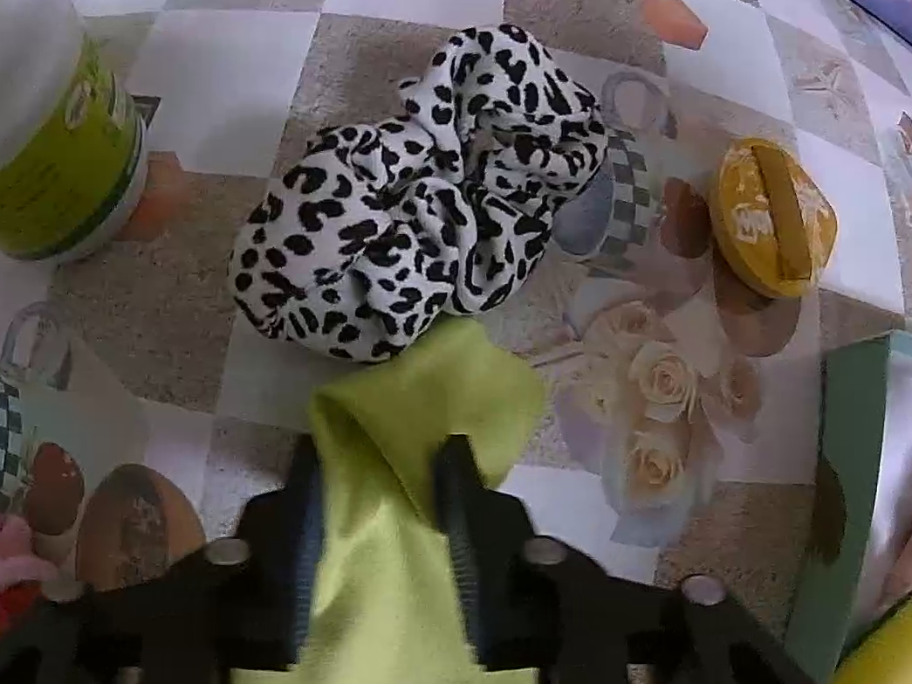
Q1. Set the gripper width for the leopard-print soft roll: how wide is it?
A1. Maybe 50 mm.

